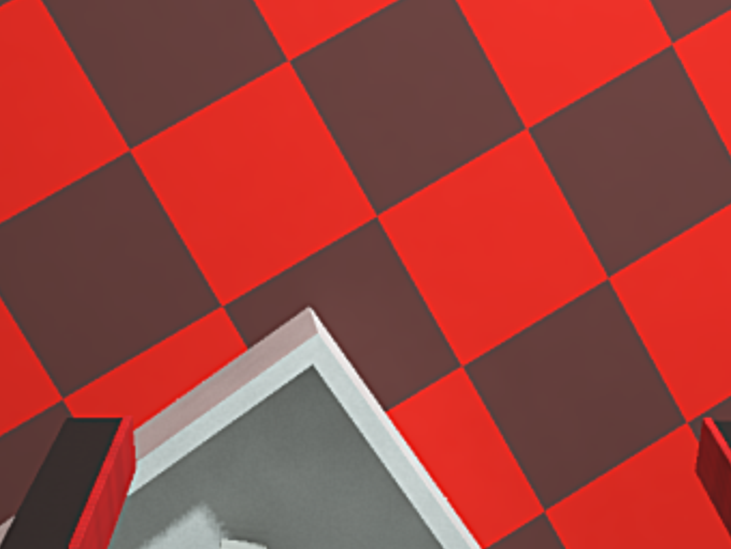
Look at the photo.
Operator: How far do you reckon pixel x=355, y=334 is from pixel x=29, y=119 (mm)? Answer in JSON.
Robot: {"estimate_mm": 96}
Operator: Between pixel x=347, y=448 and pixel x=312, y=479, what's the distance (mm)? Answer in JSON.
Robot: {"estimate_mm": 11}
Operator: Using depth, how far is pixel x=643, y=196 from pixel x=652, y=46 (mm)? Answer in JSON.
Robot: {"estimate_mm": 39}
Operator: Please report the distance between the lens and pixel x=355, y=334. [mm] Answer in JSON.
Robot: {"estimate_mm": 239}
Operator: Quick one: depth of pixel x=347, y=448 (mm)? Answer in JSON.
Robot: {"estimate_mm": 239}
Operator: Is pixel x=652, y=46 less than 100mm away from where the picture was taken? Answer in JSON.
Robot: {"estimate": false}
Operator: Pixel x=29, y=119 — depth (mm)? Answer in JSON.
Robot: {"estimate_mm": 223}
